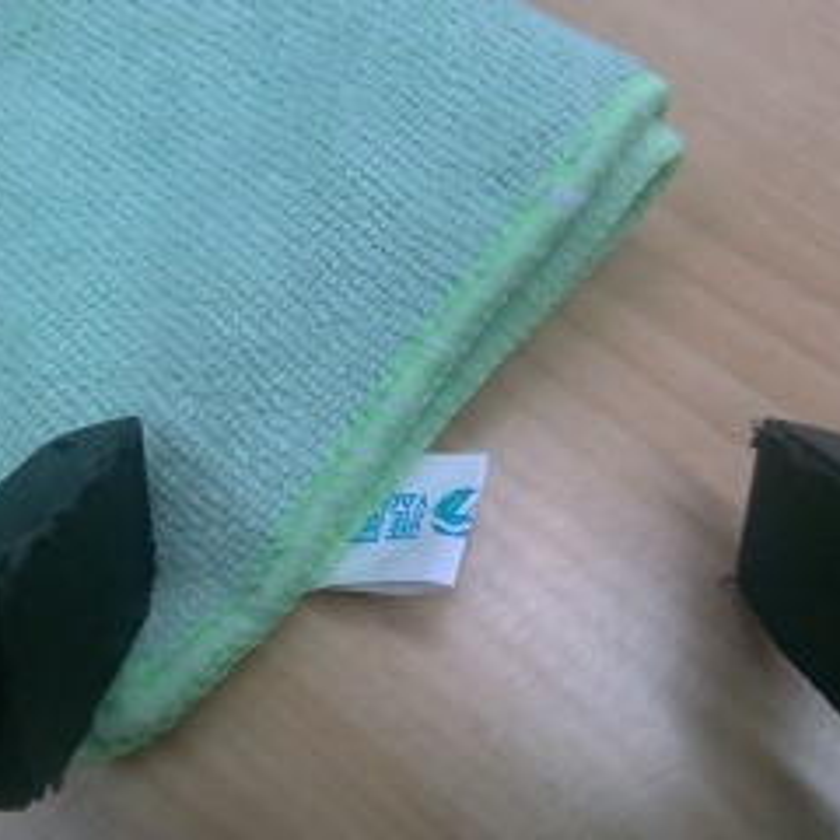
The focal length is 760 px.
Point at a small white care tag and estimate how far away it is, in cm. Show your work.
Location: (404, 554)
Endpoints: (382, 592), (476, 456)
Size in pixels = sqrt((476 - 382)^2 + (592 - 456)^2) = 165 px
Actual size: about 2.3 cm
Depth = focal length * actual size / size in pixels = 760 * 2.3 / 165 = 10.6 cm
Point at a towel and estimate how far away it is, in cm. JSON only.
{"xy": [218, 218], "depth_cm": 9.9}
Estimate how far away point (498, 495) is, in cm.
10.7
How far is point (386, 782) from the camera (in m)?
0.091
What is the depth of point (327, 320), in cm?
9.3
